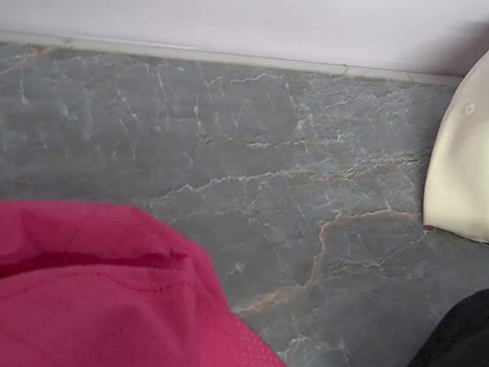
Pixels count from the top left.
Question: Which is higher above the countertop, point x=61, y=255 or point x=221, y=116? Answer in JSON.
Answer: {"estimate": "point x=61, y=255"}

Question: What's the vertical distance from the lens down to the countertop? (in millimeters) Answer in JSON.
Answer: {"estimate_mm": 272}

